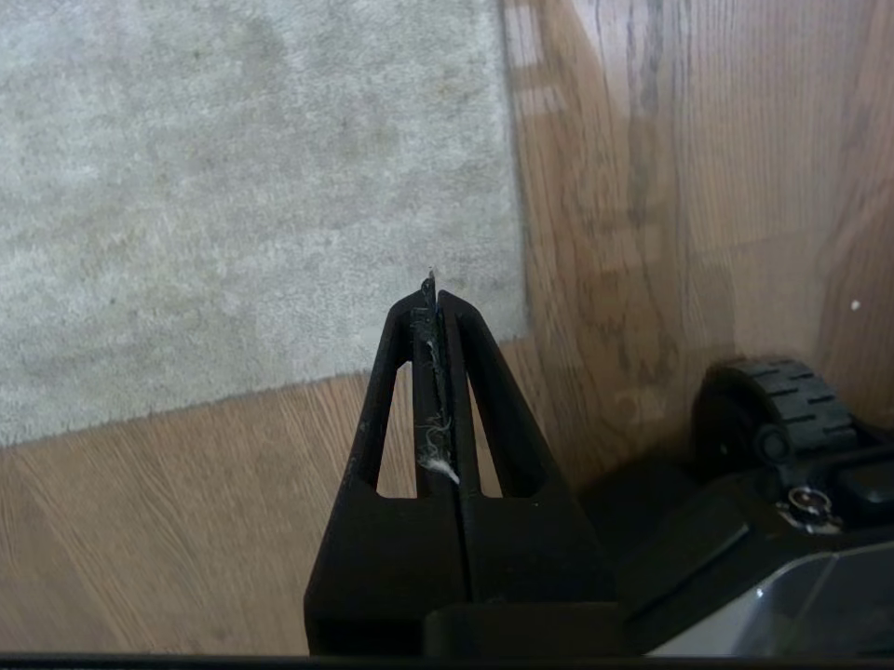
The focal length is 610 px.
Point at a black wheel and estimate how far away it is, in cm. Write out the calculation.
Position in the image: (766, 406)
Endpoints: (692, 421), (841, 403)
Size in the image = sqrt((841 - 692)^2 + (421 - 403)^2) = 150 px
Real size: about 12.3 cm
Depth = focal length * real size / size in the image = 610 * 12.3 / 150 = 50.0 cm
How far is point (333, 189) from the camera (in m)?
0.470
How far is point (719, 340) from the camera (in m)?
0.561
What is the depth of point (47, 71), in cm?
42.1
